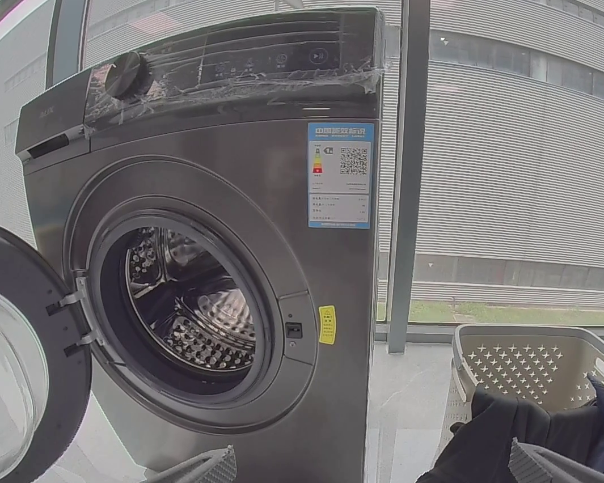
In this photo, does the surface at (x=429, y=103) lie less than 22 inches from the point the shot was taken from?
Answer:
no
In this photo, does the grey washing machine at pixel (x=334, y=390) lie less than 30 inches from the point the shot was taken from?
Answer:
yes
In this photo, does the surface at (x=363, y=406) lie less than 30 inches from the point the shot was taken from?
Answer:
yes
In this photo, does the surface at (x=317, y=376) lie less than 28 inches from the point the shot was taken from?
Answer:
yes
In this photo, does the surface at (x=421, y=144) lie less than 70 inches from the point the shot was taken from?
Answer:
yes
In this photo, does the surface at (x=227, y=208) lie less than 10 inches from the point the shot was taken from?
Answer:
no
